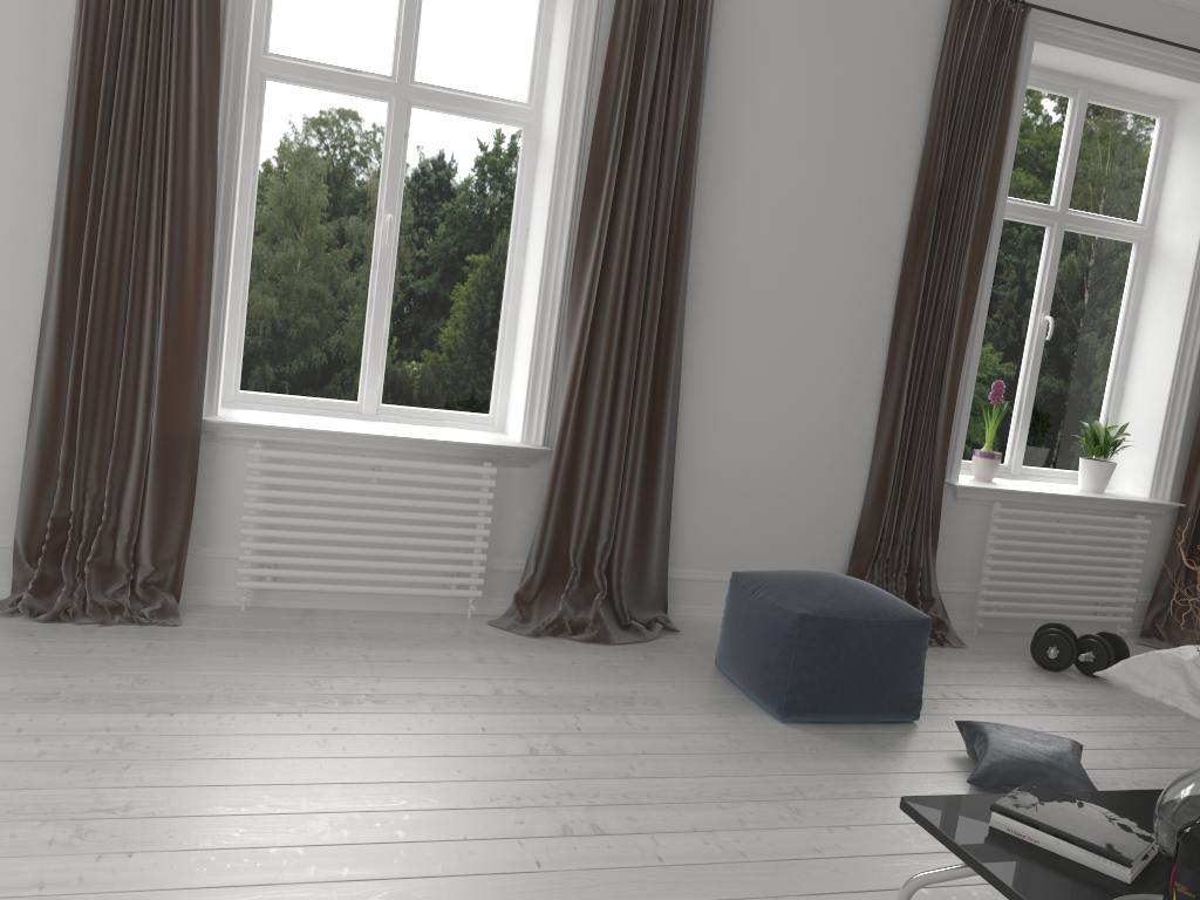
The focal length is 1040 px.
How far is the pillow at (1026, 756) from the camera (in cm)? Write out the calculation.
Opposite edges: (956, 721), (1096, 789)
Real span ≈ 46.2 cm
Span in pixels = √((1096 − 956)² + (789 − 721)²) = 156 px
Distance from the camera = focal length × real span / span in pixels = 1040 × 46.2 / 156 = 308.0 cm
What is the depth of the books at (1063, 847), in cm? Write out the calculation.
Opposite edges: (996, 812), (1141, 871)
Real span ≈ 30.3 cm
Span in pixels = √((1141 − 996)² + (871 − 812)²) = 157 px
Distance from the camera = focal length × real span / span in pixels = 1040 × 30.3 / 157 = 200.7 cm
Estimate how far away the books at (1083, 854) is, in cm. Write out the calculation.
Opposite edges: (989, 824), (1155, 855)
Real span ≈ 32.6 cm
Span in pixels = √((1155 − 989)² + (855 − 824)²) = 169 px
Distance from the camera = focal length × real span / span in pixels = 1040 × 32.6 / 169 = 200.6 cm
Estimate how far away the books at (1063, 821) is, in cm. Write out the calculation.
Opposite edges: (1012, 791), (1156, 850)
Real span ≈ 30.1 cm
Span in pixels = √((1156 − 1012)² + (850 − 791)²) = 156 px
Distance from the camera = focal length × real span / span in pixels = 1040 × 30.1 / 156 = 200.7 cm
